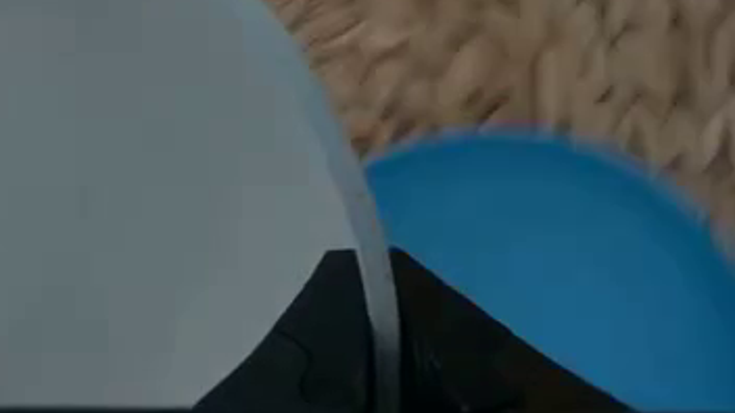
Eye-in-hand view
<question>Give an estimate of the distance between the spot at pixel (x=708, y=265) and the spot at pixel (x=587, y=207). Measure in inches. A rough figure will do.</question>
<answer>2</answer>
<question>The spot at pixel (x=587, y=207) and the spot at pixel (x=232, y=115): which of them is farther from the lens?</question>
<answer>spot at pixel (x=587, y=207)</answer>
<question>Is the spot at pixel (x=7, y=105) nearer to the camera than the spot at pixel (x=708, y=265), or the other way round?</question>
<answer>spot at pixel (x=7, y=105)</answer>
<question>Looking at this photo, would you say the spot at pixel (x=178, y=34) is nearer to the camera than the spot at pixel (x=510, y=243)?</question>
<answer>Yes</answer>
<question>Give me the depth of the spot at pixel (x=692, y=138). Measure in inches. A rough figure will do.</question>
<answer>11</answer>
